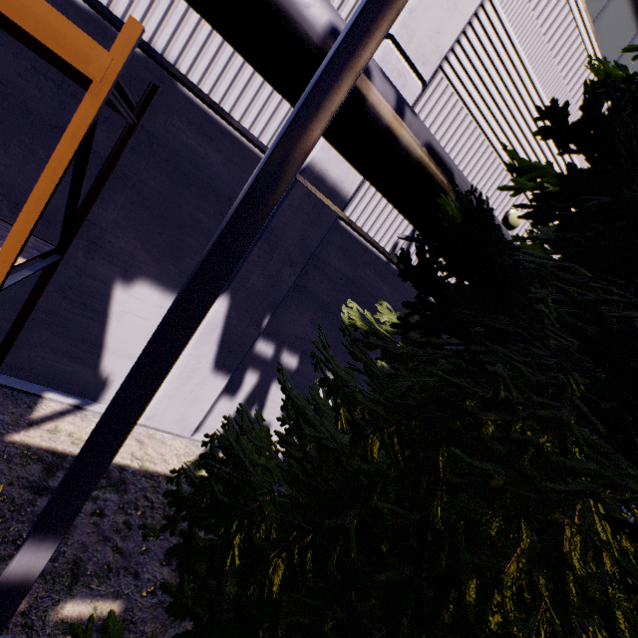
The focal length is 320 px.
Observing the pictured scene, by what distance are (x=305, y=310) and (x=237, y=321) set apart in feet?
4.42

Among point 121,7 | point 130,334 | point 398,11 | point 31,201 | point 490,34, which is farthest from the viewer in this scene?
point 490,34

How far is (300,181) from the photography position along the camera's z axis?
512cm

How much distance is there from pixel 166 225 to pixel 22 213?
7.20 feet

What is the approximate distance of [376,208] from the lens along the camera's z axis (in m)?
6.04

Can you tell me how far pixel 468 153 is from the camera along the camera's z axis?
6.32m

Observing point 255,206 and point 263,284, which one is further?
point 263,284

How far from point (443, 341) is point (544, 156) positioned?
6.59 m

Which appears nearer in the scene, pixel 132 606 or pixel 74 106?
pixel 132 606

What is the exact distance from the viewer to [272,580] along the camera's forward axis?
210 centimetres

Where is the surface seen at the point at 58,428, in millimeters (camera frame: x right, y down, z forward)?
(-3795, 1589, 4645)

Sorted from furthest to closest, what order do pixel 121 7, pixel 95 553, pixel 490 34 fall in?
pixel 490 34 > pixel 121 7 > pixel 95 553

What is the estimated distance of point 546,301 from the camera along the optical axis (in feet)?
7.06

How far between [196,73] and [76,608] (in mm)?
6322

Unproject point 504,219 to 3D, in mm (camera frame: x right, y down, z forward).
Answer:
(4168, -2224, 7152)

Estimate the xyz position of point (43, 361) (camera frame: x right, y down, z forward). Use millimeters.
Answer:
(-4263, 655, 4934)

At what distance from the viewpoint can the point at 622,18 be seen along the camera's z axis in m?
6.65

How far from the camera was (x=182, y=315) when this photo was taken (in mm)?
1863

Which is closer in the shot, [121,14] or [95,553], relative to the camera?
[95,553]

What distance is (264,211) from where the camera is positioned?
1.82 metres

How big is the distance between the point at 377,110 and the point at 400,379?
3.22 m

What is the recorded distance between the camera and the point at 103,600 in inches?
128

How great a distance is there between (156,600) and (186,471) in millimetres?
1404
